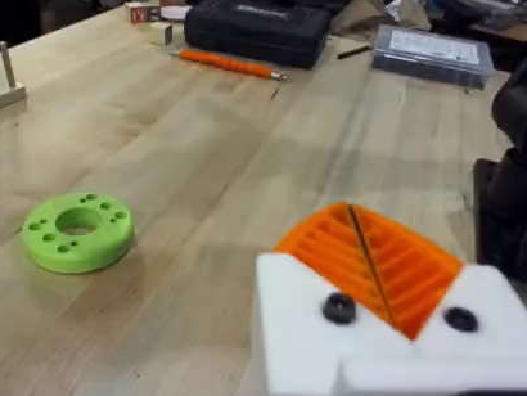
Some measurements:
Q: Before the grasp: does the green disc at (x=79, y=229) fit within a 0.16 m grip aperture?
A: Yes
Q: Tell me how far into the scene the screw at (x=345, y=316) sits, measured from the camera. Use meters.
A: 0.107 m, roughly.
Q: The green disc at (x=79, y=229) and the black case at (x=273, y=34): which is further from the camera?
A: It's the black case.
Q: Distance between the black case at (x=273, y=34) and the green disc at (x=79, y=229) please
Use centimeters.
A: 49.5 cm or so.
